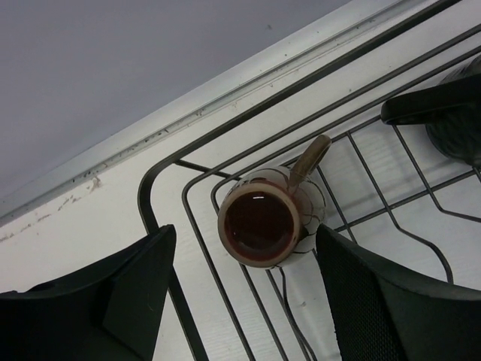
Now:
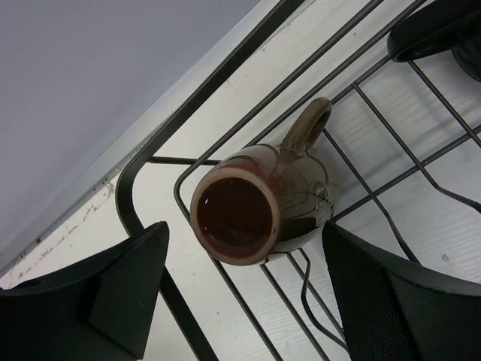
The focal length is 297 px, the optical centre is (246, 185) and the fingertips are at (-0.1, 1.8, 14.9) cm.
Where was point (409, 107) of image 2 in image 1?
[383, 158]
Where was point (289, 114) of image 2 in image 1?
[293, 147]
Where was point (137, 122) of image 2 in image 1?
[134, 124]
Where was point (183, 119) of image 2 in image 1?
[218, 133]
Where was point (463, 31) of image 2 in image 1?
[436, 114]
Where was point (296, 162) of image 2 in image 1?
[303, 186]
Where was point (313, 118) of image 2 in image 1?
[319, 150]
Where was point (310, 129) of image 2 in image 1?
[316, 159]
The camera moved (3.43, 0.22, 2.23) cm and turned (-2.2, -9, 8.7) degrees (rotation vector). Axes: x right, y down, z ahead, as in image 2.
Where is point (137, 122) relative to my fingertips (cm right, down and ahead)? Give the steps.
Same point in image 1: (134, 124)
Lens distortion: small
With the camera's turn undone = (134, 124) rotated by (2.2, 9, -8.7) degrees = (176, 129)
Parallax in x = 176 - 137 = 39 px
Pixels from centre = 176 - 246 = -70 px
Depth = (focal length * move right - pixels from centre * move ahead) / parallax = (297 * 3.43 - (-70) * 2.23) / 39 = (1018.71 - (-156.1)) / 39 = 1174.81 / 39 = 30.1 cm
Right of the camera = (x - centre x) * depth / focal length = (137 - 246) * 30.1 / 297 = -11.0 cm
Down from the camera = (y - centre y) * depth / focal length = (122 - 185) * 30.1 / 297 = -6.4 cm
From the fingertips = (right, down, depth) - fingertips = (-11.0, -6.4, 30.1) - (-0.1, 1.8, 14.9) = (-10.9, -8.2, 15.2) cm
Between the fingers? no
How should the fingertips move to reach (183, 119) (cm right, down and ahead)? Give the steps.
Same point in image 1: (218, 133)
Lens distortion: small
With the camera's turn undone = (218, 133) rotated by (2.2, 9, -8.7) degrees = (256, 123)
Parallax in x = 256 - 183 = 73 px
Pixels from centre = 256 - 246 = 10 px
Depth = (focal length * move right - pixels from centre * move ahead) / parallax = (297 * 3.43 - 10 * 2.23) / 73 = (1018.71 - 22.3) / 73 = 996.41 / 73 = 13.6 cm
Right of the camera = (x - centre x) * depth / focal length = (183 - 246) * 13.6 / 297 = -2.9 cm
Down from the camera = (y - centre y) * depth / focal length = (119 - 185) * 13.6 / 297 = -3.0 cm
From the fingertips = (right, down, depth) - fingertips = (-2.9, -3.0, 13.6) - (-0.1, 1.8, 14.9) = (-2.8, -4.8, -1.3) cm
Between the fingers? no
